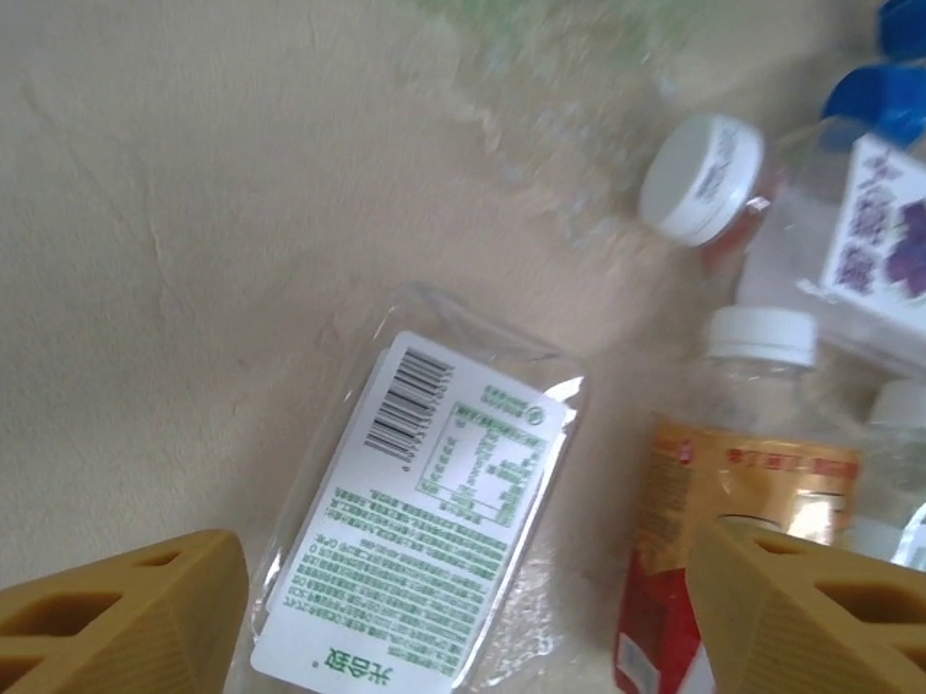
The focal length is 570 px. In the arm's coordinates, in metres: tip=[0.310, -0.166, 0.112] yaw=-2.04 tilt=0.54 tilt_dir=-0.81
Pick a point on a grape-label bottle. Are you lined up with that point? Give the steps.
Grape-label bottle: at (890, 217)
Going straight down, the gripper lands at: (420, 486)
Offset right in the image ≈ 0.149 m
Offset up in the image ≈ 0.080 m
Image right, in the arm's axes = (cos(yaw), sin(yaw)) = (cos(-2.04), sin(-2.04)) = (-0.452, -0.892)
Image up, in the arm's axes = (-sin(yaw), cos(yaw)) = (0.892, -0.452)
Move = offset right × image right + offset up × image up = 0.149 × (-0.452, -0.892) + 0.080 × (0.892, -0.452) = (0.004, -0.169) m
New position = tip + move = (0.310, -0.166) + (0.004, -0.169) = (0.314, -0.335) m
Length of the move = √(0.004² + (-0.169)²) = 0.169 m
Lined up (within 0.02 m)? 0.169 ≥ 0.02, so no
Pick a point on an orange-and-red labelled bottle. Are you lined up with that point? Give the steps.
Orange-and-red labelled bottle: at (738, 492)
Going straight down, the gripper lands at: (420, 486)
Offset right in the image ≈ 0.087 m
Offset up in the image ≈ -0.003 m
Image right, in the arm's axes = (cos(yaw), sin(yaw)) = (cos(-2.04), sin(-2.04)) = (-0.452, -0.892)
Image up, in the arm's axes = (-sin(yaw), cos(yaw)) = (0.892, -0.452)
Move = offset right × image right + offset up × image up = 0.087 × (-0.452, -0.892) + (-0.003) × (0.892, -0.452) = (-0.042, -0.076) m
New position = tip + move = (0.310, -0.166) + (-0.042, -0.076) = (0.268, -0.242) m
Length of the move = √((-0.042)² + (-0.076)²) = 0.087 m
Lined up (within 0.02 m)? 0.087 ≥ 0.02, so no
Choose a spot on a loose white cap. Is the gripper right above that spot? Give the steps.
Loose white cap: at (702, 177)
Going straight down, the gripper lands at: (420, 486)
Offset right in the image ≈ 0.084 m
Offset up in the image ≈ 0.089 m
Image right, in the arm's axes = (cos(yaw), sin(yaw)) = (cos(-2.04), sin(-2.04)) = (-0.452, -0.892)
Image up, in the arm's axes = (-sin(yaw), cos(yaw)) = (0.892, -0.452)
Move = offset right × image right + offset up × image up = 0.084 × (-0.452, -0.892) + 0.089 × (0.892, -0.452) = (0.041, -0.115) m
New position = tip + move = (0.310, -0.166) + (0.041, -0.115) = (0.351, -0.281) m
Length of the move = √(0.041² + (-0.115)²) = 0.122 m
Lined up (within 0.02 m)? 0.122 ≥ 0.02, so no
